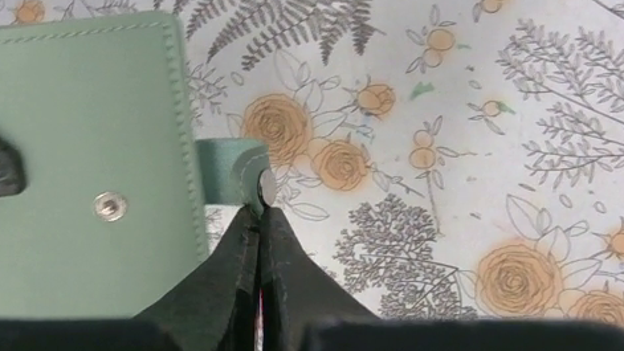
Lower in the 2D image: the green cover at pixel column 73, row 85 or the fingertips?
the fingertips
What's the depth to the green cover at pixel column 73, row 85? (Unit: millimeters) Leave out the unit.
150
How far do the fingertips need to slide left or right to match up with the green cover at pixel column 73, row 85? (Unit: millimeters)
left 49
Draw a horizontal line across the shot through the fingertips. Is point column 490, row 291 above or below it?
below
